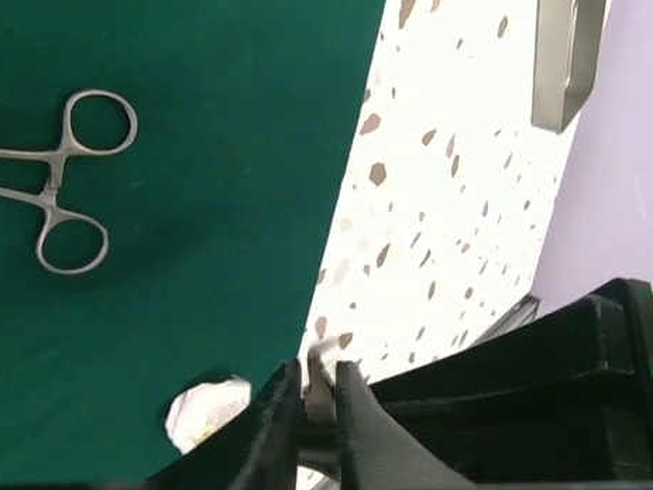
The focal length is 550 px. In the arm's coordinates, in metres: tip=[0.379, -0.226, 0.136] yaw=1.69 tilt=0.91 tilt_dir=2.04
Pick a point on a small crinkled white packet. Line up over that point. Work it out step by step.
Small crinkled white packet: at (205, 408)
Where the gripper would land: (89, 229)
Gap right in the picture: about 0.035 m
Gap up in the picture: about -0.124 m
Picture right, in the arm's axes = (cos(yaw), sin(yaw)) = (cos(1.69), sin(1.69)) = (-0.119, 0.993)
Picture up, in the arm's axes = (-sin(yaw), cos(yaw)) = (-0.993, -0.119)
Move = gap right * picture right + gap up * picture up = 0.035 * (-0.119, 0.993) + (-0.124) * (-0.993, -0.119) = (0.119, 0.050) m
Target = tip + move = (0.379, -0.226) + (0.119, 0.050) = (0.498, -0.176) m
Distance to move = sqrt(0.119^2 + 0.050^2) = 0.129 m
Lined up before the move (within 0.02 m)? 0.129 >= 0.02, so no
